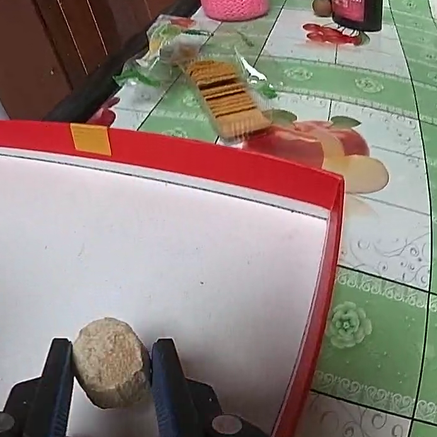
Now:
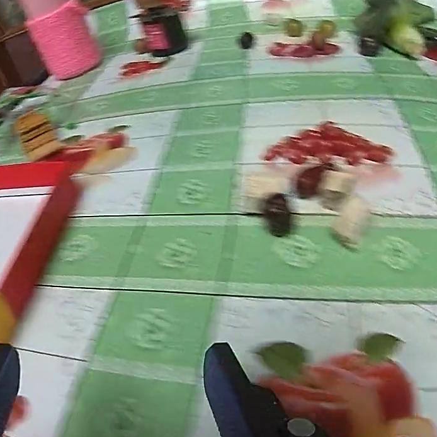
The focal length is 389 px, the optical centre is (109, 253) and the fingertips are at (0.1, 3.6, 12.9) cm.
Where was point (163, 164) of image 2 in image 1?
[430, 207]
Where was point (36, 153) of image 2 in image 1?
[232, 124]
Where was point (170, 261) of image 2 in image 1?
out of view
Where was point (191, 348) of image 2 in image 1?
out of view
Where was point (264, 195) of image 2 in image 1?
out of view
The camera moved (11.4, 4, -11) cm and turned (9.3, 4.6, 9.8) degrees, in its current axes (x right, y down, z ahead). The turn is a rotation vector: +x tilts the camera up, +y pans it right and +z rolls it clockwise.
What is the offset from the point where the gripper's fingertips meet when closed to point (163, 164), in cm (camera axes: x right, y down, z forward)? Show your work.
Same point in image 1: (430, 207)
Lens distortion: too large to triangulate
Estimated depth: about 27.8 cm
Right of the camera: about 4.0 cm
Down from the camera: about -6.6 cm
Offset = (right, down, depth) - fingertips = (4.0, -6.6, 27.8) - (0.1, 3.6, 12.9) = (3.9, -10.2, 14.9) cm
If I closed now, would that point be between the fingertips? no
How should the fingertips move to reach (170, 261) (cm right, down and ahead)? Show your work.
Same point in image 1: out of view, so can't triangulate
Estimated depth: about 21.4 cm
Right of the camera = (x - centre x) * depth / focal length = (170 - 109) * 21.4 / 389 = 3.4 cm
Down from the camera = (y - centre y) * depth / focal length = (261 - 253) * 21.4 / 389 = 0.4 cm
Offset = (right, down, depth) - fingertips = (3.4, 0.4, 21.4) - (0.1, 3.6, 12.9) = (3.3, -3.2, 8.5) cm
If I closed now, would that point be between the fingertips? no
